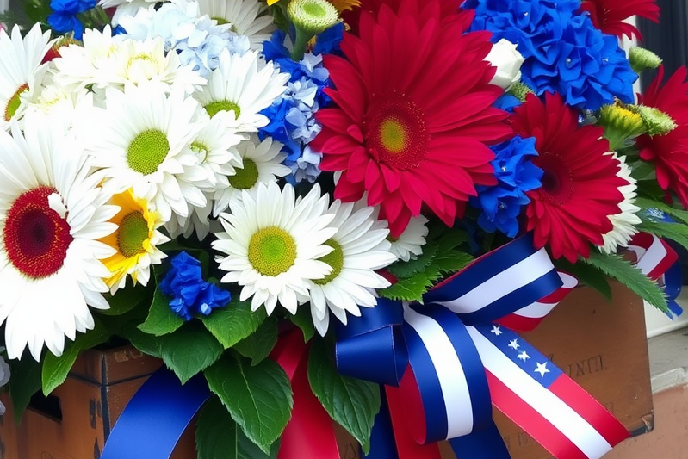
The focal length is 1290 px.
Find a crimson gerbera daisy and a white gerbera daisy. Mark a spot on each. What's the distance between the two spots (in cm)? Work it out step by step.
Crimson gerbera daisy: pixel (411, 110), depth ≈ 68.0 cm
White gerbera daisy: pixel (26, 239), depth ≈ 64.0 cm
Difference across the image ≈ 20.6 cm
Depth difference = 68.0 - 64.0 = 4.0 cm
Distance = sqrt(difference across the image^2 + depth difference^2) = sqrt(20.6^2 + 4.0^2) = 21.0 cm
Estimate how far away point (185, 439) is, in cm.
65.5
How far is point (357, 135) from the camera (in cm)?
66.2
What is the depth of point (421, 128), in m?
0.676
